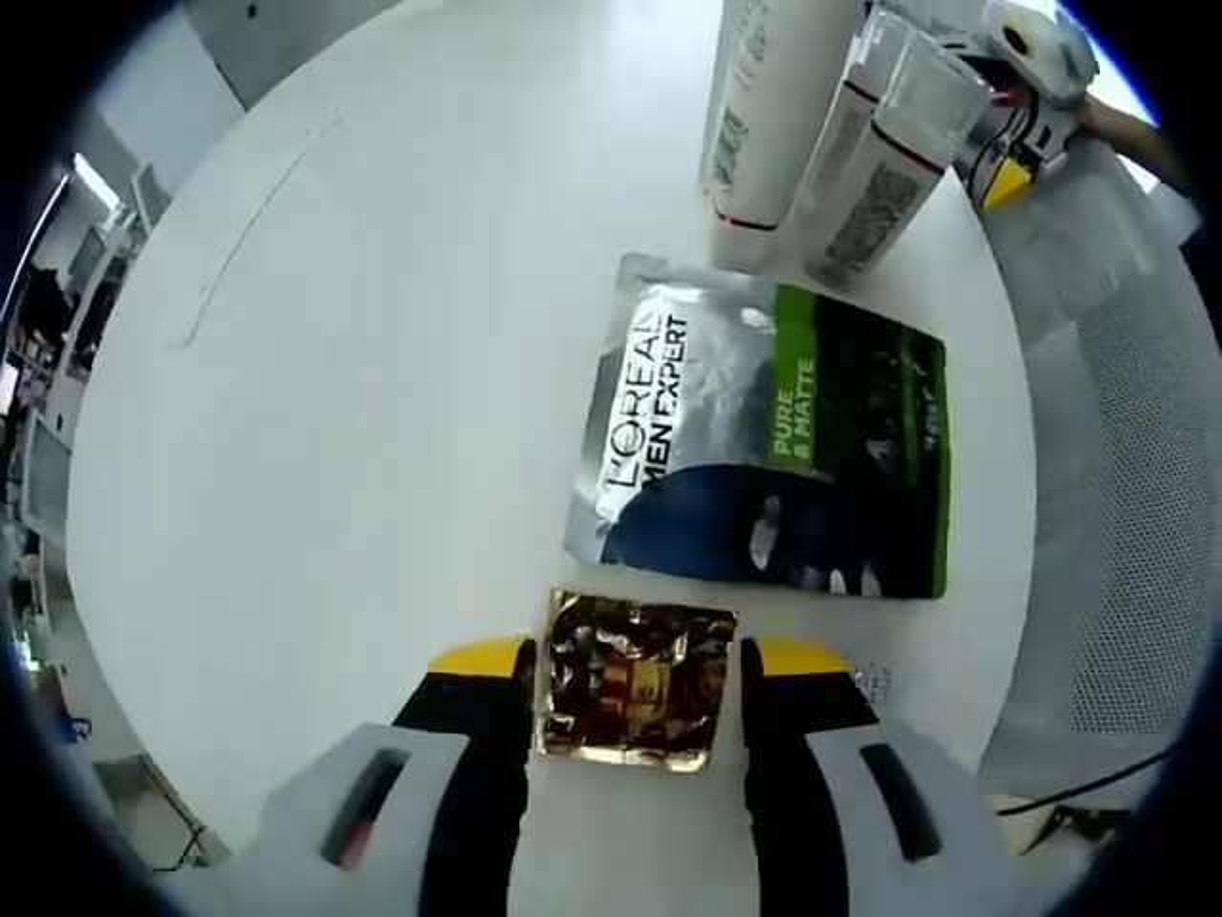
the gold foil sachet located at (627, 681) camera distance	11.1 centimeters.
